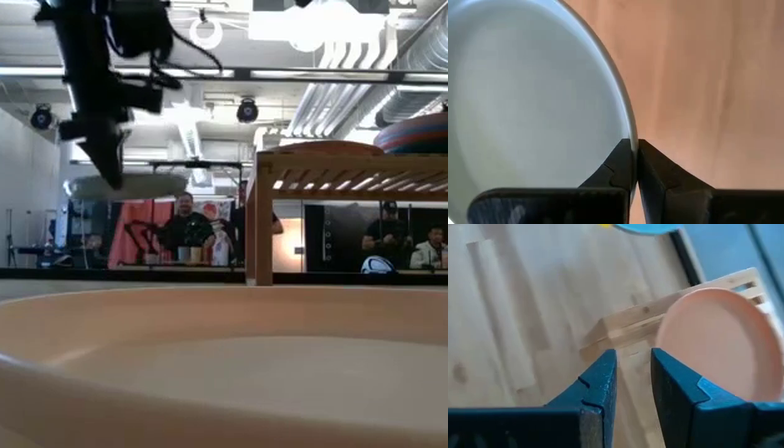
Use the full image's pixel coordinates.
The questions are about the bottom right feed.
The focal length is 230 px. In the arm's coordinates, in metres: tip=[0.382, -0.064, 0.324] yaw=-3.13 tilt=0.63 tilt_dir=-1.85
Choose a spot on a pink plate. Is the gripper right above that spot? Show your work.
Pink plate: at (716, 343)
Where the gripper would land: (581, 370)
Gap right in the image ≈ 0.166 m
Gap up in the image ≈ 0.034 m
Image right, in the arm's axes = (cos(yaw), sin(yaw)) = (cos(-3.13), sin(-3.13)) = (-1.000, -0.012)
Image up, in the arm's axes = (-sin(yaw), cos(yaw)) = (0.012, -1.000)
Move = gap right * image right + gap up * image up = 0.166 * (-1.000, -0.012) + 0.034 * (0.012, -1.000) = (-0.166, -0.036) m
Goal = tip + move = (0.382, -0.064) + (-0.166, -0.036) = (0.216, -0.100) m
Length of the move = sqrt((-0.166)^2 + (-0.036)^2) = 0.170 m
Lined up (within 0.02 m)? 0.170 >= 0.02, so no
